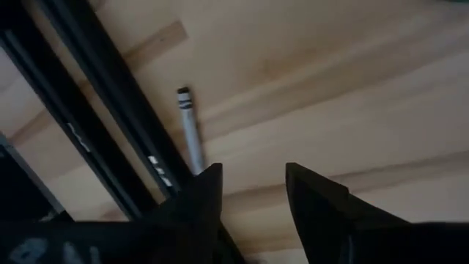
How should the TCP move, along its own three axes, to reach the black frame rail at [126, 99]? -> In the end effector's own frame, reaching the black frame rail at [126, 99] takes a move of 8.7 cm left, 2.2 cm up and 6.6 cm forward.
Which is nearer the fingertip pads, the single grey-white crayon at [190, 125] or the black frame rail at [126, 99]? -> Considering the single grey-white crayon at [190, 125] and the black frame rail at [126, 99], the one nearest the gripper tips turns out to be the single grey-white crayon.
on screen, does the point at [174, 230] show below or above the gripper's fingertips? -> In the image, the point at [174, 230] is below the gripper's fingertips.
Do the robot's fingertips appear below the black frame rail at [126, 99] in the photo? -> Yes.
